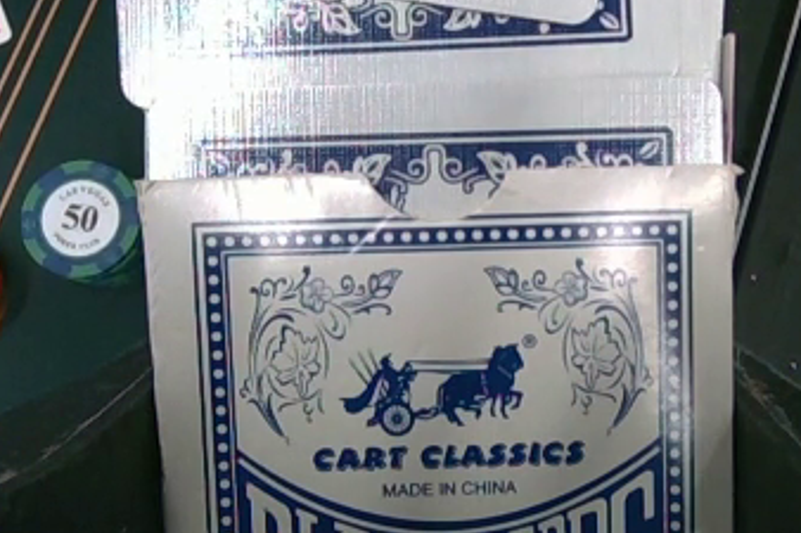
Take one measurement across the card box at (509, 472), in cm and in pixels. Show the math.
Real size ≈ 6.0 cm
Endpoints: (163, 474), (730, 471)
Size in the image = √((730 − 163)² + (474 − 471)²) = 567 px
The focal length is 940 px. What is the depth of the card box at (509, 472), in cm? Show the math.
Depth = focal length × real size / size in the image = 940 × 6.0 / 567 = 9.9 cm
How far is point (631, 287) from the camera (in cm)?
9.8
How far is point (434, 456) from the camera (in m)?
0.097
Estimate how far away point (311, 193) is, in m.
0.097
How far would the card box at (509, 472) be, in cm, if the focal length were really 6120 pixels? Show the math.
Depth = focal length × real size / size in the image = 6120 × 6.0 / 567 = 64.8 cm
